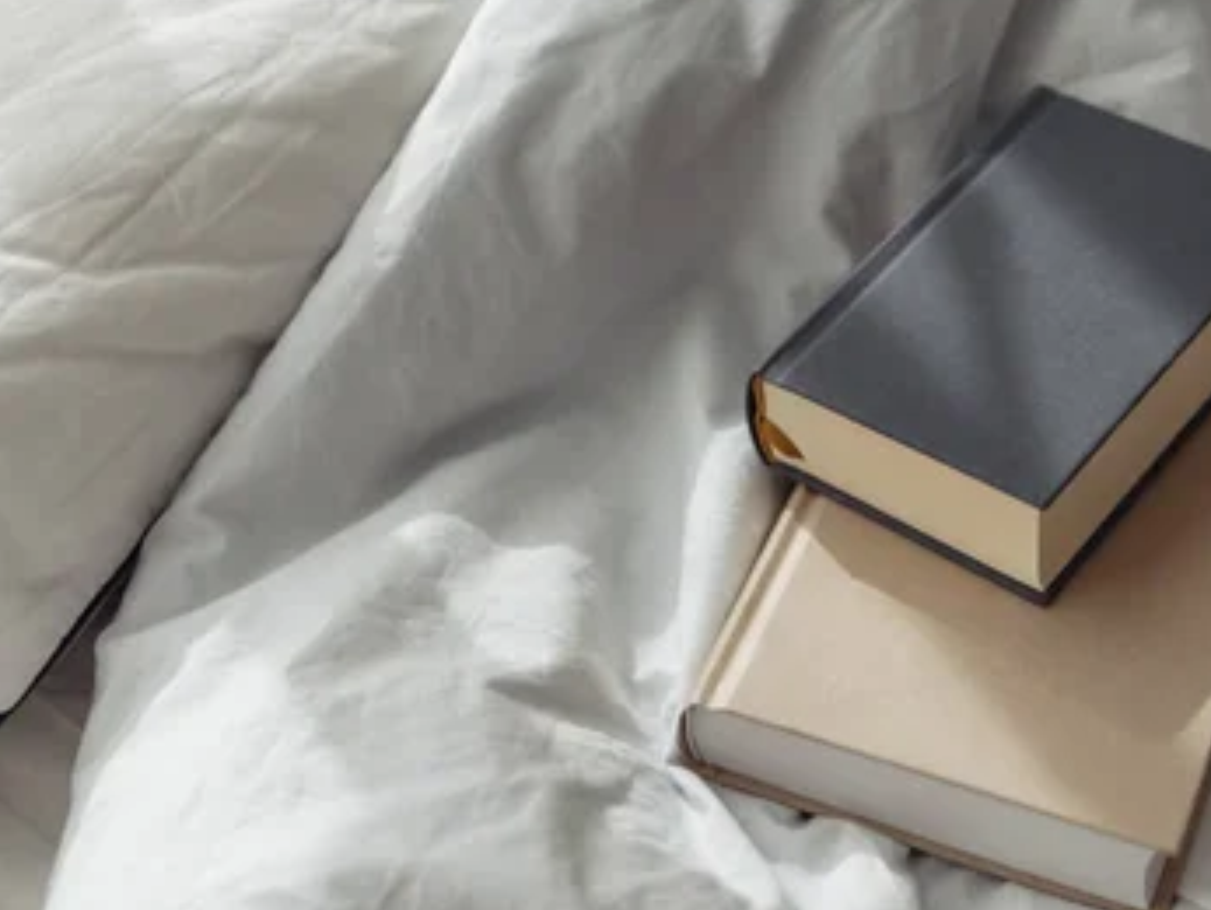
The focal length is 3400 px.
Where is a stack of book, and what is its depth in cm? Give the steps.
Position in the image: (1030, 512)
Edges: (911, 841), (1170, 141)
Span in pixels = √((1170 - 911)² + (841 - 141)²) = 746 px
Actual span ≈ 21.1 cm
Distance = focal length × actual span / span in pixels = 3400 × 21.1 / 746 = 96.2 cm
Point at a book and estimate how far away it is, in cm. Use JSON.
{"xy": [1016, 673], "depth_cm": 94.6}
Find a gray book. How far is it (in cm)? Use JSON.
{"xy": [1037, 341], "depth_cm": 96.6}
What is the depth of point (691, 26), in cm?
103.6
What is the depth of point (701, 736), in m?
0.96
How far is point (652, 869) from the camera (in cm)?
91.6
